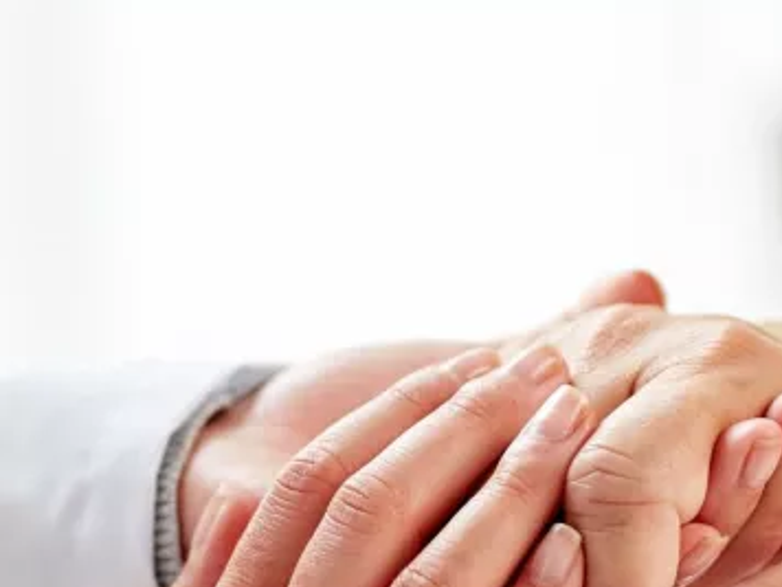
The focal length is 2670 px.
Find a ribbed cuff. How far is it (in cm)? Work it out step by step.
Pixel: (179, 460)
Opposite edges: (157, 583), (238, 368)
Size in the image = sqrt((238 - 157)^2 + (583 - 368)^2) = 230 px
Real size: about 5.4 cm
Depth = focal length * real size / size in the image = 2670 * 5.4 / 230 = 62.7 cm
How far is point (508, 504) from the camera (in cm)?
50.4
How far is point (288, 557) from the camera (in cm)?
51.7
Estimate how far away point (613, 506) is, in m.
0.509
